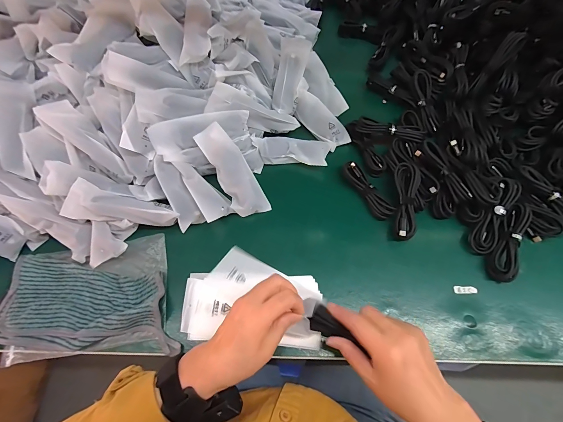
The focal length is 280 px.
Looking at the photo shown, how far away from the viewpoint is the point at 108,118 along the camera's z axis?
0.42 m

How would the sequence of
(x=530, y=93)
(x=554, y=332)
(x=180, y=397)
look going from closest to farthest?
(x=180, y=397) < (x=554, y=332) < (x=530, y=93)

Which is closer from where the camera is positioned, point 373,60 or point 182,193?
point 182,193

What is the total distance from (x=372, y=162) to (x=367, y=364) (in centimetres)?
29.3

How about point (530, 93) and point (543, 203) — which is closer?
point (543, 203)

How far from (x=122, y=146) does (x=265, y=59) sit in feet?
0.92

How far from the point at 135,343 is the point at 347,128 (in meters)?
0.46

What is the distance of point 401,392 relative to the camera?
0.26 m

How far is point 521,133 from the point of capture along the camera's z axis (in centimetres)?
44.6

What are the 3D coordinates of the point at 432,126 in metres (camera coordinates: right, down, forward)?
(0.255, -0.143, 0.472)

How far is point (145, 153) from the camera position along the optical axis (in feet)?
1.39

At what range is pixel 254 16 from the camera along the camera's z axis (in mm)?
486

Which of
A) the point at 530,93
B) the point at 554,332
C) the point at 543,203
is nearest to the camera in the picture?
the point at 554,332

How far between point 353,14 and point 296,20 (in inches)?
5.44

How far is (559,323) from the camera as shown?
1.140 feet

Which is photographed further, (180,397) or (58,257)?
(58,257)

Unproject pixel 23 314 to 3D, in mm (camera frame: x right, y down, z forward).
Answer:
(-347, 139, 376)

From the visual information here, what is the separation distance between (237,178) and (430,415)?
35.0cm

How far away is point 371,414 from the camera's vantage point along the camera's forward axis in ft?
1.30

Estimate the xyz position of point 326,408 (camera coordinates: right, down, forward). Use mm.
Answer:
(53, 232, 327)

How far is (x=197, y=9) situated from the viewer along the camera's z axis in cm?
44.5

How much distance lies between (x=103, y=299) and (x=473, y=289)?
0.50m

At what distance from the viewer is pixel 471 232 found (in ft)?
1.32
